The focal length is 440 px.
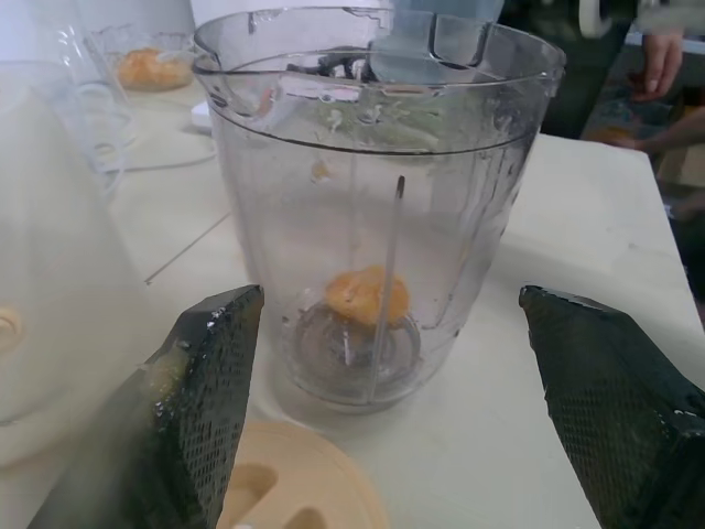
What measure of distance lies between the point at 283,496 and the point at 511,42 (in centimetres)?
20.8

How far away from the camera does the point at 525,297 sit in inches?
3.87

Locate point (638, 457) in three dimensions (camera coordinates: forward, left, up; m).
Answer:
(0.062, -0.041, -0.028)

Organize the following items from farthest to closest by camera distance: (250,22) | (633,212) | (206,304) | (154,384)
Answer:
(633,212), (250,22), (206,304), (154,384)

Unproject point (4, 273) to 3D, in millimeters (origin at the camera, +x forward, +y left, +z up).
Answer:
(170, 140, -3)

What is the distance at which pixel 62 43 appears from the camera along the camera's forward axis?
43.6cm

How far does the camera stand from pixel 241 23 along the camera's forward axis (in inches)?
6.72

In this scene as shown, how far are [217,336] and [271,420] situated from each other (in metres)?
0.174

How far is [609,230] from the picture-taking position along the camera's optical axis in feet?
1.327

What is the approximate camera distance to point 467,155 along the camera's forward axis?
125mm

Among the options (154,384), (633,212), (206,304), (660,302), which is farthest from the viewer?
(633,212)

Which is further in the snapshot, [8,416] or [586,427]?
[8,416]

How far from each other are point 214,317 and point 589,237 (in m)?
0.400

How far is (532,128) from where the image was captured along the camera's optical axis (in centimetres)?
13.9

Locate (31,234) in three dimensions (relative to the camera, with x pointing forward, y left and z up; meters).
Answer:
(0.173, 0.131, 0.013)

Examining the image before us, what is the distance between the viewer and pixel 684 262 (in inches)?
14.56

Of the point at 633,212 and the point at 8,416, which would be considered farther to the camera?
the point at 633,212

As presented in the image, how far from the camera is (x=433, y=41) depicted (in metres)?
0.202

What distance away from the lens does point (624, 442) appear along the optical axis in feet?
0.211

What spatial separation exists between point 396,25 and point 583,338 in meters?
0.181

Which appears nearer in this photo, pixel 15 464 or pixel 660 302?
pixel 15 464

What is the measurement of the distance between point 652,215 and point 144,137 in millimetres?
568
